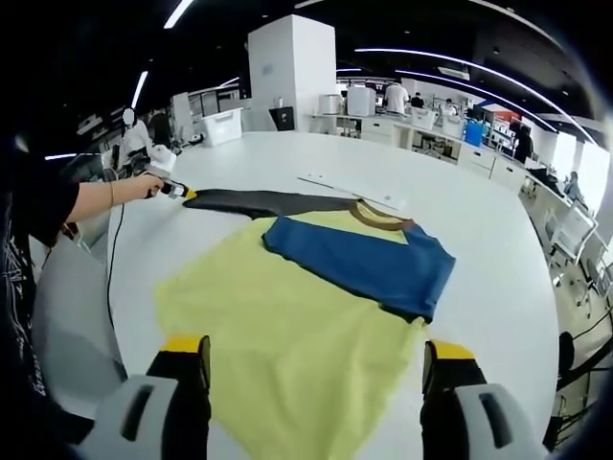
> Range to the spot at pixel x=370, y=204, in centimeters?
42.3 centimeters from the camera.
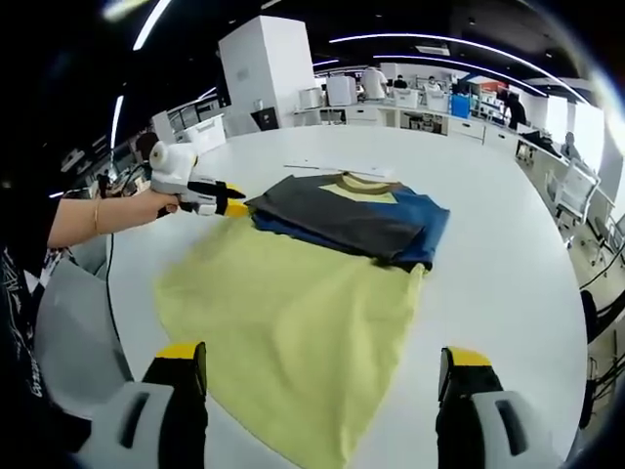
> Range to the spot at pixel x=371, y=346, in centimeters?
16.8 centimeters from the camera.
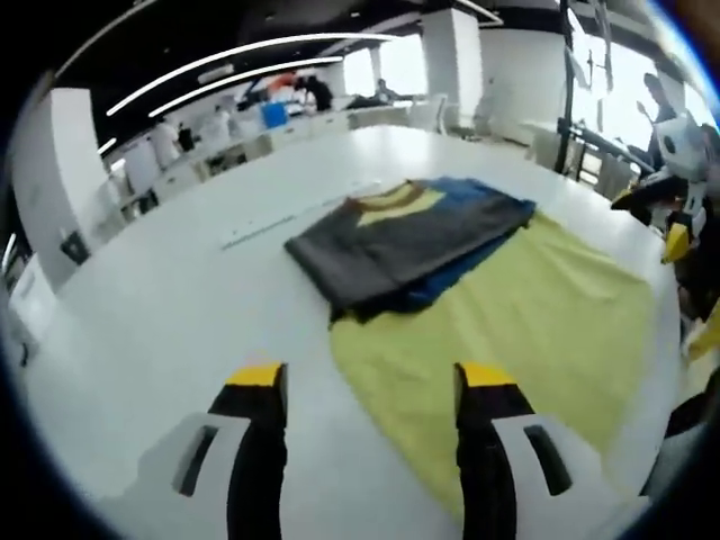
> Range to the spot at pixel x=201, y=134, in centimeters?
141.1 centimeters from the camera.
